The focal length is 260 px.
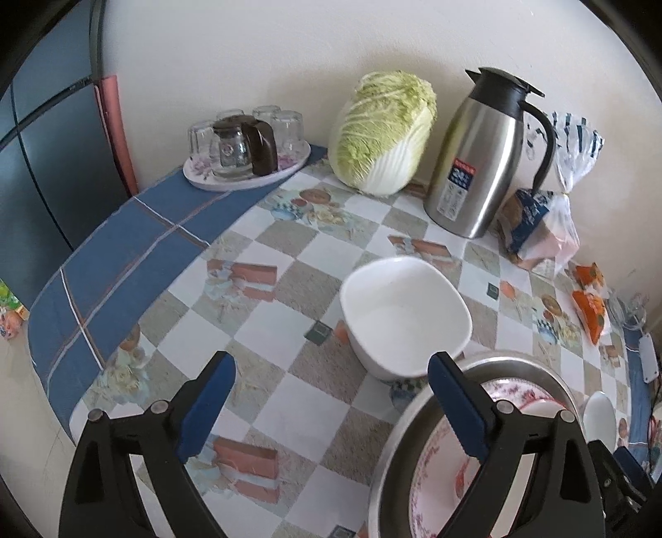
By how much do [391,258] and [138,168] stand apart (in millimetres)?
1438

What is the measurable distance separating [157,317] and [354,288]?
8.86 inches

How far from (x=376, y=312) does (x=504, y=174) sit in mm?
281

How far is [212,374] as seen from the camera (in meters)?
0.088

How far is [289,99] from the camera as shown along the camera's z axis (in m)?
0.465

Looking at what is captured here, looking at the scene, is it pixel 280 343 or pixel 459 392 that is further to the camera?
pixel 280 343

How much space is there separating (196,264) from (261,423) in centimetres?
21.0

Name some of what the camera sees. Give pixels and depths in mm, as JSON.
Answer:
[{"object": "steel thermos jug", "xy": [480, 153], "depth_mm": 272}, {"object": "basin", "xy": [418, 414], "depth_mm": 152}, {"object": "cabbage", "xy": [385, 133], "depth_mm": 294}, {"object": "squarish white bowl", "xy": [406, 319], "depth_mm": 264}]

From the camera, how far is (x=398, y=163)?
32.9cm

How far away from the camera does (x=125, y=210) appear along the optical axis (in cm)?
36.2

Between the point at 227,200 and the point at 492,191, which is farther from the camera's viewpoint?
the point at 227,200

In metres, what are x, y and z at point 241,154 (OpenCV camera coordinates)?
(-0.155, -0.228, 0.386)

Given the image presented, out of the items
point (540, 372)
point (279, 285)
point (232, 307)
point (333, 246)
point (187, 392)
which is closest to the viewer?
point (187, 392)

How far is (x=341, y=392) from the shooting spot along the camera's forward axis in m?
0.216

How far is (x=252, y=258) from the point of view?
305mm

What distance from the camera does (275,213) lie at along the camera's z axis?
1.181 ft

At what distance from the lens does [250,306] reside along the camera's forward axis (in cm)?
26.3

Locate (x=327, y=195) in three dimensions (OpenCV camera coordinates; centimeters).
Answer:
(-0.5, -14.6, 39.8)
